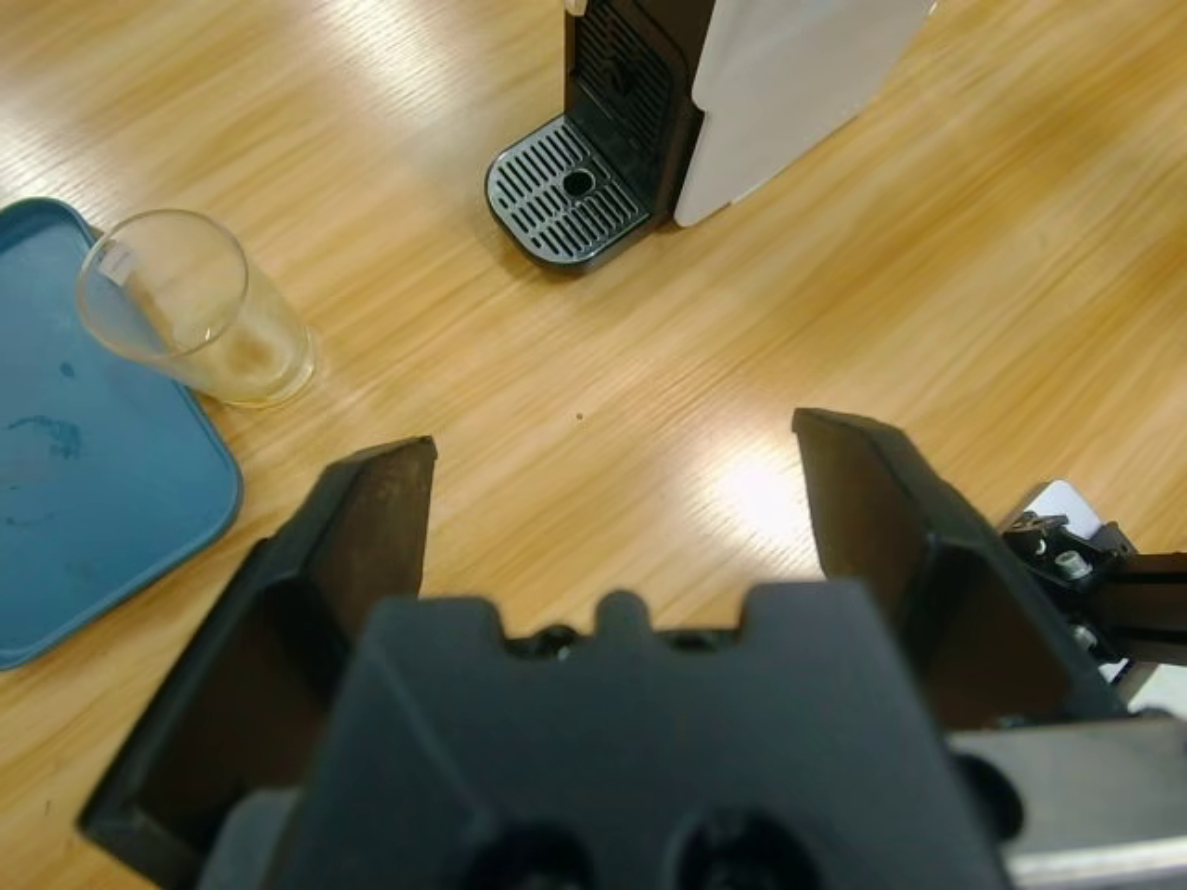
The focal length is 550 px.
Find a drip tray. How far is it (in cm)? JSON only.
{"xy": [553, 193], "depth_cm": 32.7}
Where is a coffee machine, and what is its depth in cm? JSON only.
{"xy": [694, 97], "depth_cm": 24.4}
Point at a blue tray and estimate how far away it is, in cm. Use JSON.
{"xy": [121, 483], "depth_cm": 29.9}
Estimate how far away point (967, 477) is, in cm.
34.6
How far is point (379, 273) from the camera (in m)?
0.333
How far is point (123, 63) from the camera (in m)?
0.340
